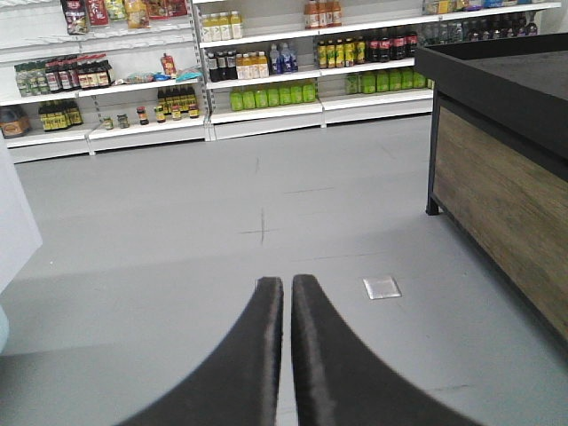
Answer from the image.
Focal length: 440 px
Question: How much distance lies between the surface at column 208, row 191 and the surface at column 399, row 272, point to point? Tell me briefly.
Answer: 132 cm

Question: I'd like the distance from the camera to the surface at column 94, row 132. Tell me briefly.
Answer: The surface at column 94, row 132 sits about 350 cm away.

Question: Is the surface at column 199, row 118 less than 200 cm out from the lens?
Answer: no

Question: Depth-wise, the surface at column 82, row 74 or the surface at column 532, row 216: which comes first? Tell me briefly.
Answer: Pretty sure it's the surface at column 532, row 216.

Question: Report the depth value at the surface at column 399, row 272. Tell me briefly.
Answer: 171 cm or so.

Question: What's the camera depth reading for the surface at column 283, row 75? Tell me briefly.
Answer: About 345 cm.

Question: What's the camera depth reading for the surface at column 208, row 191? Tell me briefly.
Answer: 262 cm from the camera.

